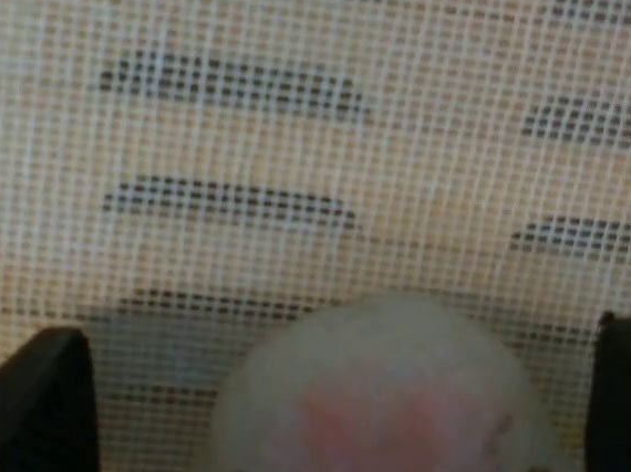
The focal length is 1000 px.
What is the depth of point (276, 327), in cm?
12.3
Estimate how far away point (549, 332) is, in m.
0.12
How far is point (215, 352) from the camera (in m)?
0.12
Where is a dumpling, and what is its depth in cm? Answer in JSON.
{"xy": [374, 417], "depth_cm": 11.1}
